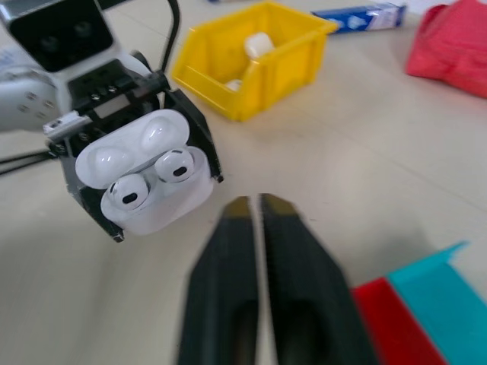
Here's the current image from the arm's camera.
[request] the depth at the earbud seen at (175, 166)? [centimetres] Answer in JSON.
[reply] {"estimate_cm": 15}
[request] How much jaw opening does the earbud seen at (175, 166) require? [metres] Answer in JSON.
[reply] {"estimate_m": 0.02}
